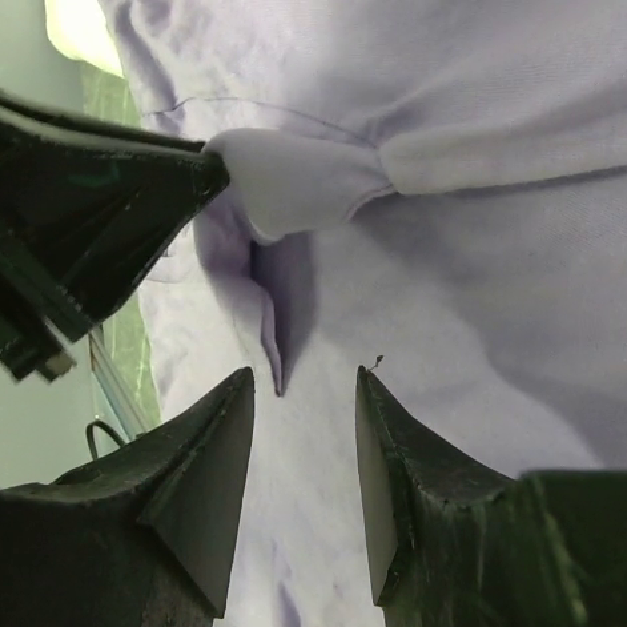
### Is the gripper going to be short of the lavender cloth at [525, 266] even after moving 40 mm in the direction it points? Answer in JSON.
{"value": false}

